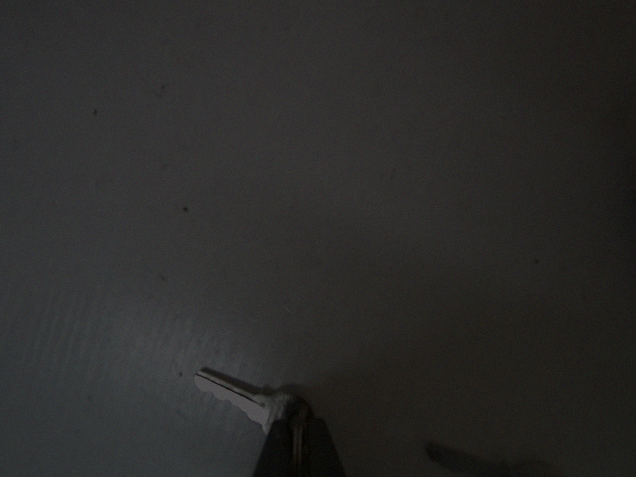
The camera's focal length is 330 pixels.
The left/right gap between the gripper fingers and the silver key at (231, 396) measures 2.0 centimeters to the left.
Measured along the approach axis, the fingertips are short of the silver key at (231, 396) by 1.3 centimeters.
